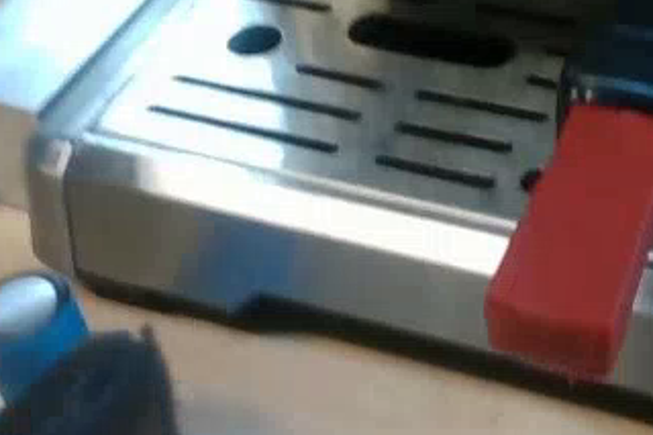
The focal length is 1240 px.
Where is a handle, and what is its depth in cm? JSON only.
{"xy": [560, 295], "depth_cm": 19.5}
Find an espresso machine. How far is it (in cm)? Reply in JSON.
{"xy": [507, 60], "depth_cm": 39.6}
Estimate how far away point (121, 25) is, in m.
0.433
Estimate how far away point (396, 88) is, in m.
0.386
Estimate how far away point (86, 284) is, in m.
0.413
